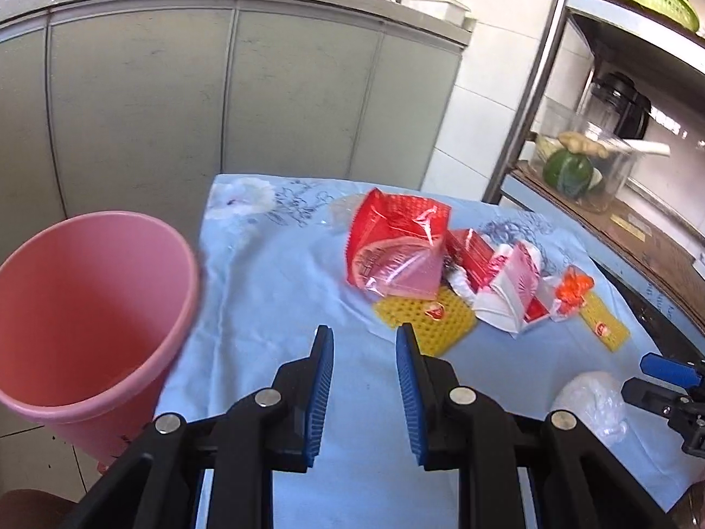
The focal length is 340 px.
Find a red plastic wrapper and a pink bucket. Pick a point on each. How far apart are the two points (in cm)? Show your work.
Red plastic wrapper: at (395, 251), depth ≈ 25.5 cm
Pink bucket: at (84, 319), depth ≈ 27.2 cm
Gap in the image plane ≈ 34.9 cm
Depth gap = 27.2 - 25.5 = 1.7 cm
Straight-line distance = √(gap in the image plane² + depth gap²) = √(34.9² + 1.7²) = 34.9 cm
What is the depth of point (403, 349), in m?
0.106
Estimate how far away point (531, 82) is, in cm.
49.3
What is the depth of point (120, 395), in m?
0.142
